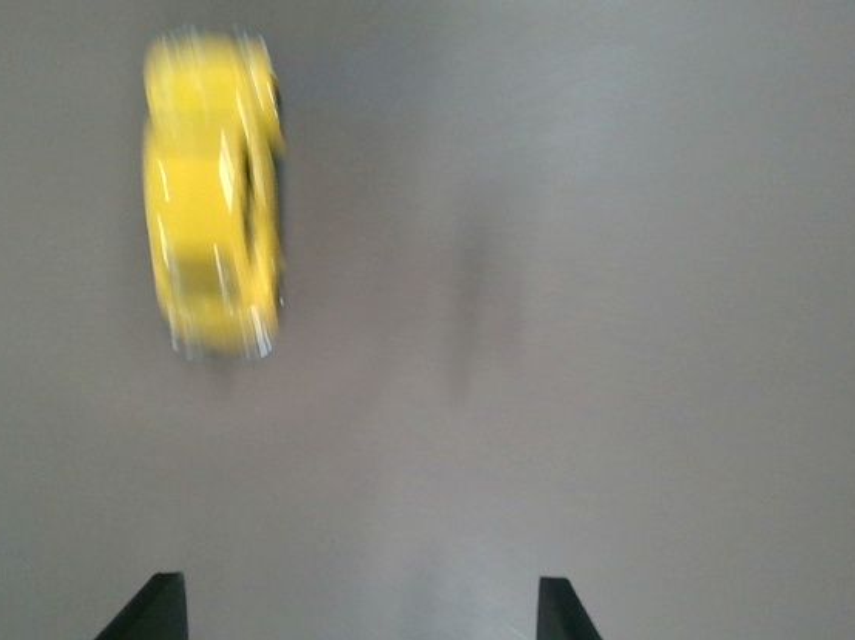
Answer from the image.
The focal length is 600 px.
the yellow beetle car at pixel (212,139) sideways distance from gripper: 5.2 cm to the left
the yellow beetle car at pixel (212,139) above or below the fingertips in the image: above
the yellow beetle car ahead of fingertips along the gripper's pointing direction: 4.6 cm
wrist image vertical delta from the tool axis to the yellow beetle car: 13.1 cm up
